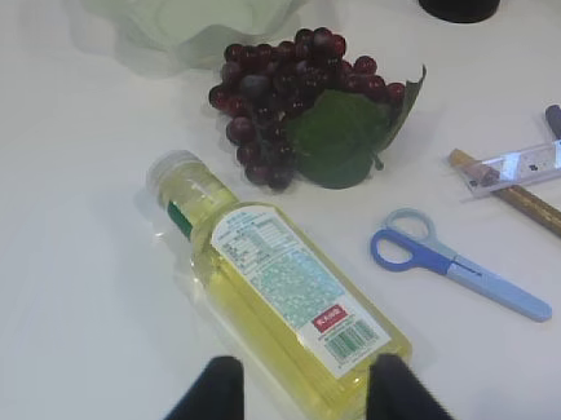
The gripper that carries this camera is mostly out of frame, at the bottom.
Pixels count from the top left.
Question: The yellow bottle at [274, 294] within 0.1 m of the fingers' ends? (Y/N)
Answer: N.

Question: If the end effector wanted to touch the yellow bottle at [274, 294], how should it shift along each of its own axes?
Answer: 0.014 m to the left, 0.080 m down, 0.204 m forward.

